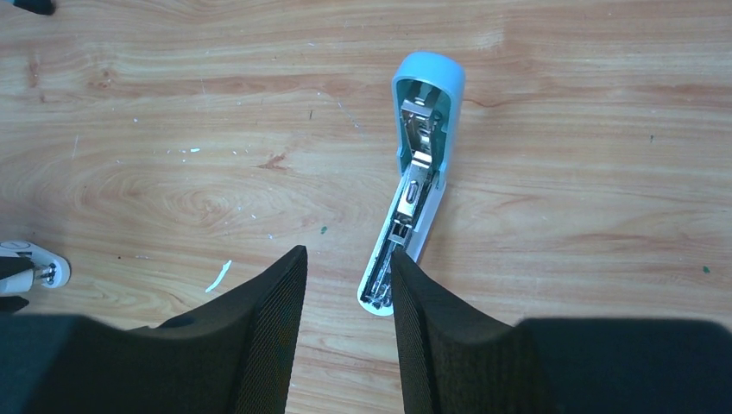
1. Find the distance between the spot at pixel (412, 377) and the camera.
3.1 inches.
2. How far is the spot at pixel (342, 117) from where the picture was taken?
10.9 inches.
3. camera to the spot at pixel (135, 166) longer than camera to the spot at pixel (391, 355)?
Yep.
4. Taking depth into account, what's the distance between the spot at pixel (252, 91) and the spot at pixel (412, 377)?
10.7 inches.
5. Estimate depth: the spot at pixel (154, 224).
12.3 inches.
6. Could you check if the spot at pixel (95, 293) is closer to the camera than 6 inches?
Nope.
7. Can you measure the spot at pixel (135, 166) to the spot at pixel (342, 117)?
7.6 inches.
